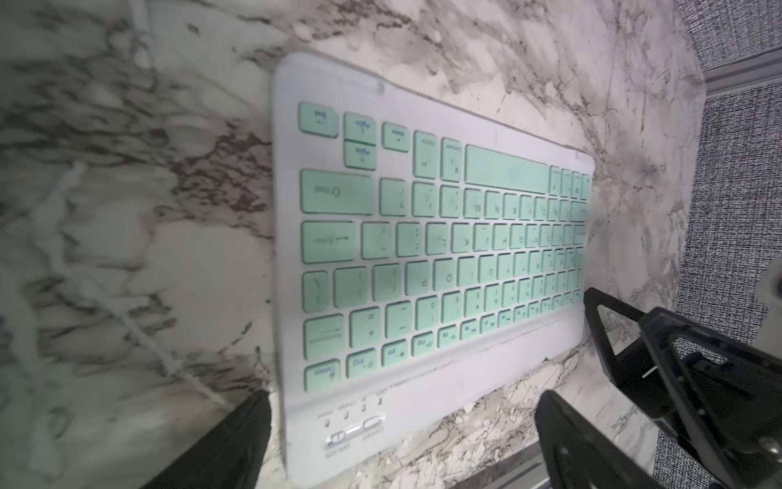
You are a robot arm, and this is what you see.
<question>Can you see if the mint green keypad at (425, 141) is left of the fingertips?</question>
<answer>no</answer>
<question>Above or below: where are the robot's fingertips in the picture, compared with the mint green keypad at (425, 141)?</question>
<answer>below</answer>
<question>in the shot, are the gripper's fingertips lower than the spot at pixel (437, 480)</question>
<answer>no</answer>
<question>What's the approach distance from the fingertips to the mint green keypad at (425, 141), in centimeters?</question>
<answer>7.2 cm</answer>
